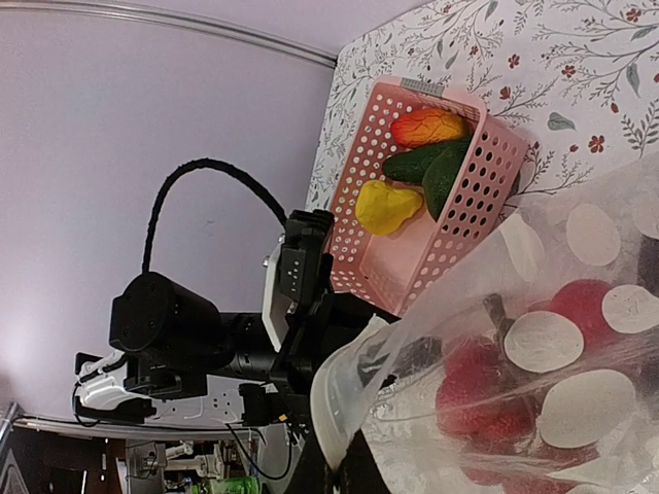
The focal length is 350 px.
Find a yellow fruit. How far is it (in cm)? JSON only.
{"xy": [385, 206], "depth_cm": 42.3}
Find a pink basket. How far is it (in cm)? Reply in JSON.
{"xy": [387, 270], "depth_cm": 47.9}
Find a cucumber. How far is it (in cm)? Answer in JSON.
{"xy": [406, 167], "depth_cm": 40.5}
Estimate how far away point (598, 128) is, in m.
0.227
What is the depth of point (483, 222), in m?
0.314
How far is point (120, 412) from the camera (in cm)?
40.3
